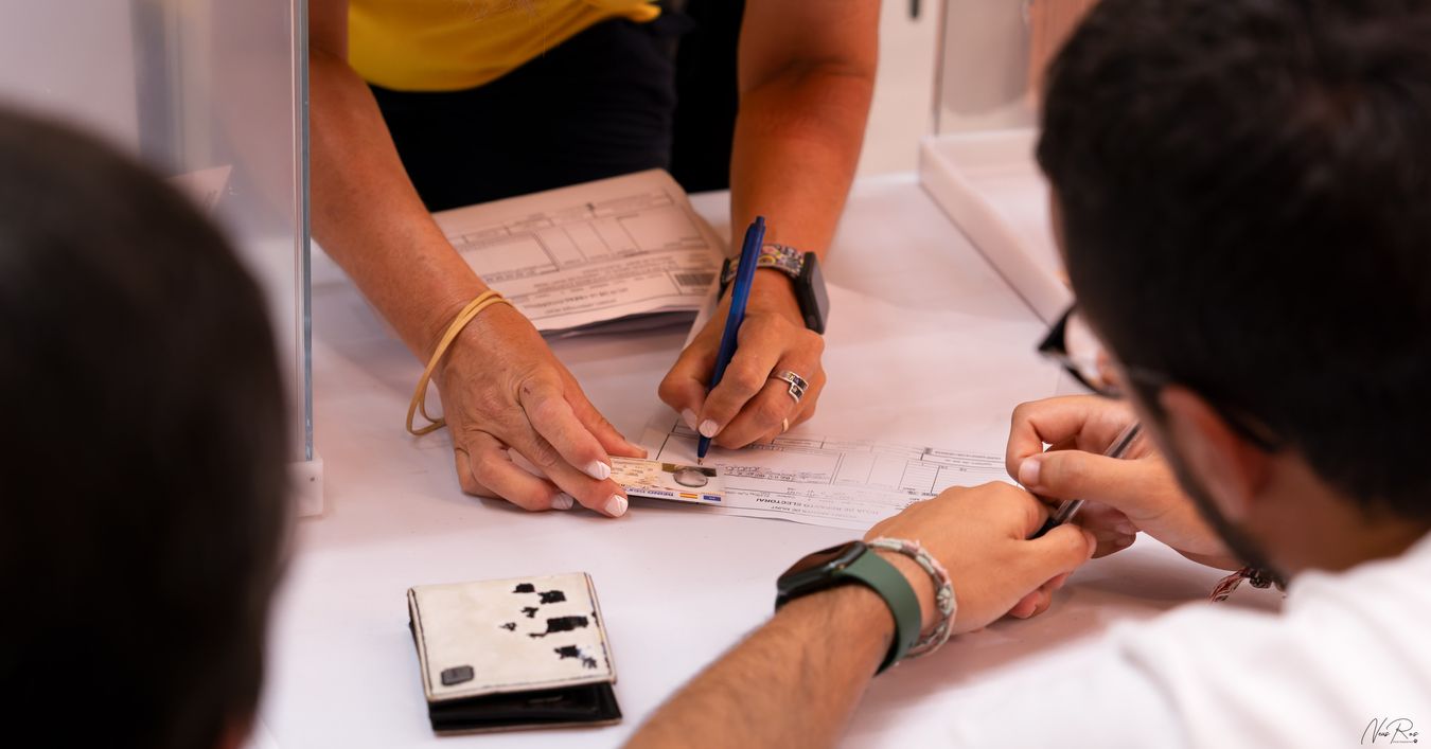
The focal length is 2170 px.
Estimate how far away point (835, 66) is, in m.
1.42
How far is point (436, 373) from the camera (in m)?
1.20
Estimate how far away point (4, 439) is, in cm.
65.1
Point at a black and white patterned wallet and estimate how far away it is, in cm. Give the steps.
Pixel: (514, 654)
Endpoints: (413, 641), (614, 667)
Size in pixels = √((614 − 413)² + (667 − 641)²) = 203 px
Real size ≈ 9.0 cm
Distance from the camera = focal length × real size ÷ size in pixels = 2170 × 9.0 ÷ 203 = 96.2 cm
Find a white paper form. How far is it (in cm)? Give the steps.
Pixel: (827, 475)
Endpoints: (650, 455), (1005, 481)
Size in pixels = √((1005 − 650)² + (481 − 455)²) = 356 px
Real size ≈ 18.8 cm
Distance from the camera = focal length × real size ÷ size in pixels = 2170 × 18.8 ÷ 356 = 114.6 cm
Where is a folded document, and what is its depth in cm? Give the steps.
Pixel: (594, 252)
Endpoints: (448, 237), (720, 261)
Size in pixels = √((720 − 448)² + (261 − 237)²) = 273 px
Real size ≈ 16.6 cm
Distance from the camera = focal length × real size ÷ size in pixels = 2170 × 16.6 ÷ 273 = 131.9 cm
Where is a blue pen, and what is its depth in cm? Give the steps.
Pixel: (736, 314)
Endpoints: (699, 462), (759, 216)
Size in pixels = √((759 − 699)² + (462 − 216)²) = 253 px
Real size ≈ 13.9 cm
Distance from the camera = focal length × real size ÷ size in pixels = 2170 × 13.9 ÷ 253 = 119.2 cm
